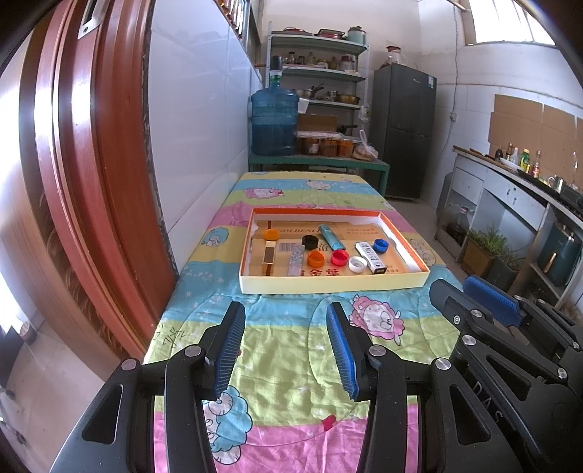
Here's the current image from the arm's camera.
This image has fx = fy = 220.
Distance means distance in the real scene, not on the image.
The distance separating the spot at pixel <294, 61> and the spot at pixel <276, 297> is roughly 2545 millimetres.
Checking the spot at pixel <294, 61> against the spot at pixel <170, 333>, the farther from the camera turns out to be the spot at pixel <294, 61>.
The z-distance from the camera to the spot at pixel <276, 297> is 314 millimetres.
